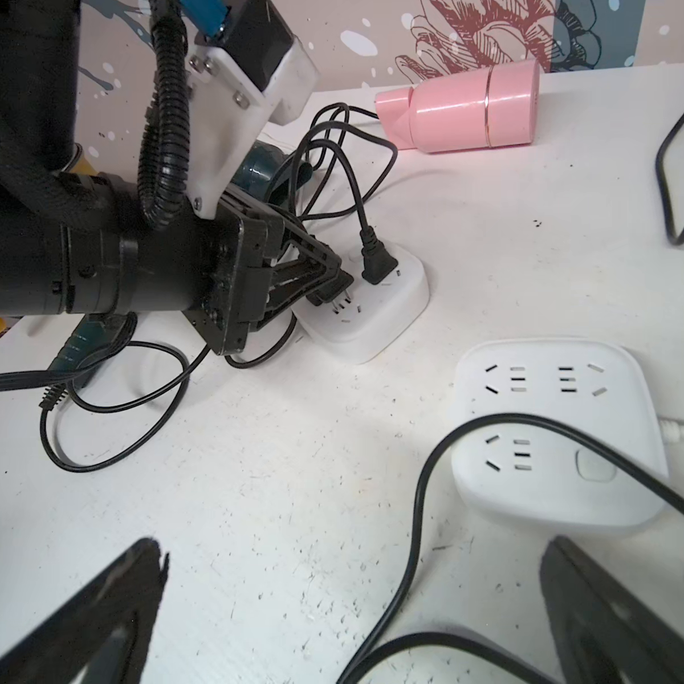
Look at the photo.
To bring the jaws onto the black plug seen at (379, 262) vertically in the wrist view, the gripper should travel 4 mm up.
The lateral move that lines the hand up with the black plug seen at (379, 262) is 19 mm to the right.
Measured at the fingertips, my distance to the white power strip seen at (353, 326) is 197 mm.
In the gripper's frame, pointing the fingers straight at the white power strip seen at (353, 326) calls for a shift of 1 mm to the left and 31 mm down.
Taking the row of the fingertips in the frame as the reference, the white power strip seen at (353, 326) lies above it.
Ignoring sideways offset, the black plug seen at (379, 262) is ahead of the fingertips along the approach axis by 226 mm.
